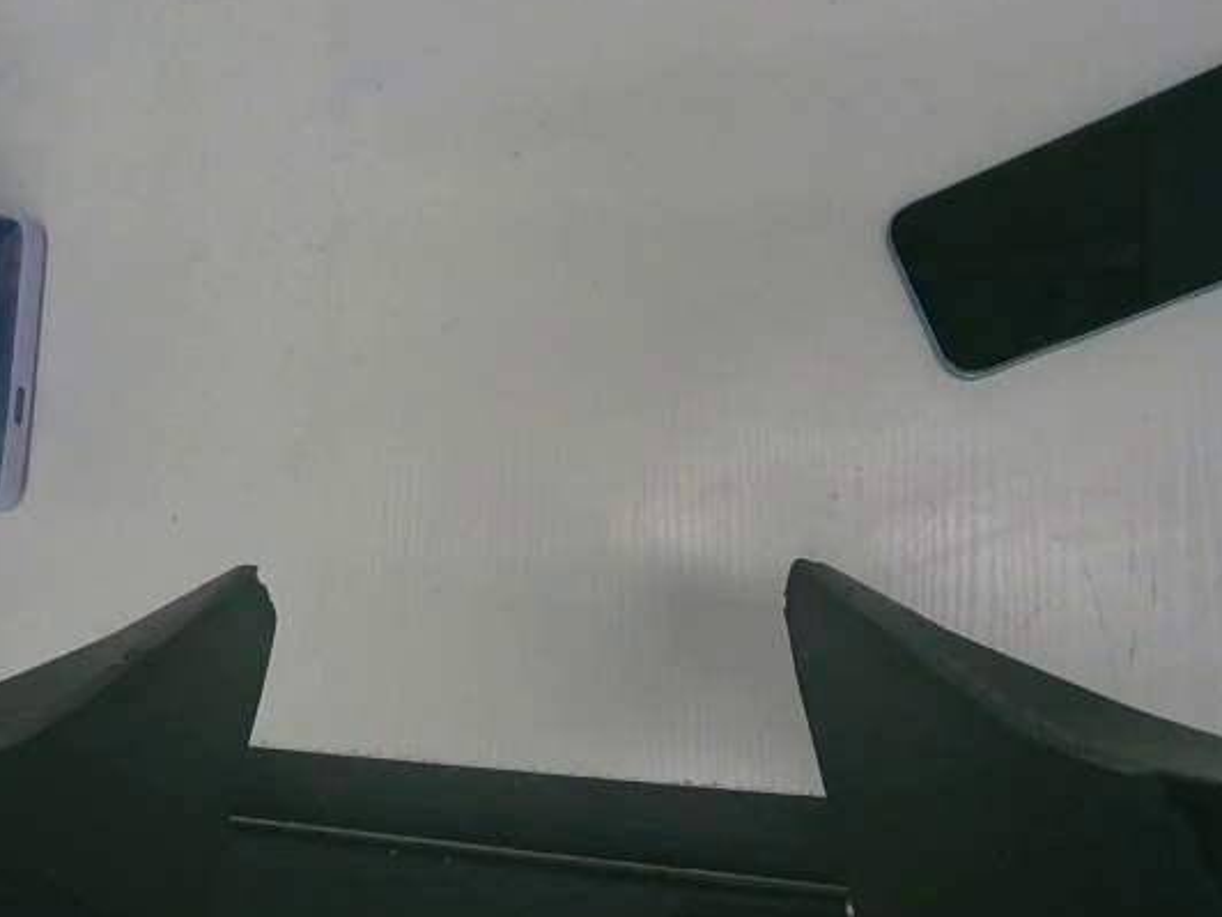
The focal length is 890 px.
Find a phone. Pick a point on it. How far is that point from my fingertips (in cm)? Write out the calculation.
Where the fingertips would meet: at (523, 580), depth ≈ 14.9 cm
Phone: at (1138, 212), depth ≈ 30.9 cm
Forward = object depth − fingertip depth = 30.9 − 14.9 = 16.0 cm
Right of the fingertips ≈ 21.8 cm
Down from the fingertips ≈ -11.1 cm
Straight-line distance = √(forward² + right² + down²) = √(16.0² + 21.8² + (-11.1)²) = 29.2 cm
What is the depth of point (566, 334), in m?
0.374
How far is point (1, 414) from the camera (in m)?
0.432
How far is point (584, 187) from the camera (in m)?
0.378
